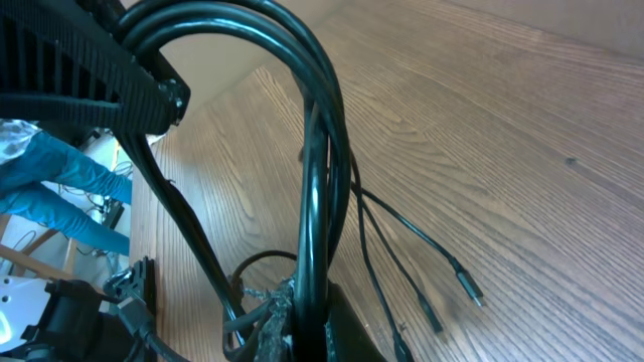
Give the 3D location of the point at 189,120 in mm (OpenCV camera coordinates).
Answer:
(-339, -155, 851)

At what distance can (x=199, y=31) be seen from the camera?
95 millimetres

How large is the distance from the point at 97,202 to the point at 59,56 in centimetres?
282.7

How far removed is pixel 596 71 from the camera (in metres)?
0.418

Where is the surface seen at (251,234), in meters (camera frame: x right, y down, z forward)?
(-0.107, 0.087, 0.512)

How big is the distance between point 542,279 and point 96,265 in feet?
7.490

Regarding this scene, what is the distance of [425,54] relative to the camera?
1.932ft

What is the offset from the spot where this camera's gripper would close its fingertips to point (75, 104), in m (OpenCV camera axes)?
(-0.076, -0.059, 0.007)

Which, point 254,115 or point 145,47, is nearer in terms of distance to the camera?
point 145,47

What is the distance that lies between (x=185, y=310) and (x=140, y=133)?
443mm

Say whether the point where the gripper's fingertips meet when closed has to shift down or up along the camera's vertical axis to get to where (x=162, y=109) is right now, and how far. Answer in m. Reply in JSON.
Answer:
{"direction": "up", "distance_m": 0.057}

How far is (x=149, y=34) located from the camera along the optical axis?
97 millimetres

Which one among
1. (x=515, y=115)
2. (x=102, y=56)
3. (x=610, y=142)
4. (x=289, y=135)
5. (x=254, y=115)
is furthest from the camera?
(x=254, y=115)

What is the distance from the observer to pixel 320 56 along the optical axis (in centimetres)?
9.5

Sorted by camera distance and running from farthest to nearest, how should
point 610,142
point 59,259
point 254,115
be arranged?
point 59,259, point 254,115, point 610,142

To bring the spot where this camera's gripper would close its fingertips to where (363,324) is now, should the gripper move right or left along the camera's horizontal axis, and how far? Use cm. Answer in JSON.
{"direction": "right", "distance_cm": 4.9}

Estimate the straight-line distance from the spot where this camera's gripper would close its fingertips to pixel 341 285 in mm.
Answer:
317

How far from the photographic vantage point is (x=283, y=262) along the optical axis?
1.488 feet

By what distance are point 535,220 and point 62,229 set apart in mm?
1922

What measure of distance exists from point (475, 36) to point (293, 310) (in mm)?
623

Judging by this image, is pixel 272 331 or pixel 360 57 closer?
pixel 272 331

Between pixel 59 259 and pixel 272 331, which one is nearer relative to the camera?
pixel 272 331

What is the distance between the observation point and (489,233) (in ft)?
1.173

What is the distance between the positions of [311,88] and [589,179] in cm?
38.6

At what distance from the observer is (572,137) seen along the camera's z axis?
14.98 inches

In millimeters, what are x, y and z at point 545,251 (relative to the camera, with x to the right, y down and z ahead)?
(227, 73, 323)

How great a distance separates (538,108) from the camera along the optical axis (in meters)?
0.423
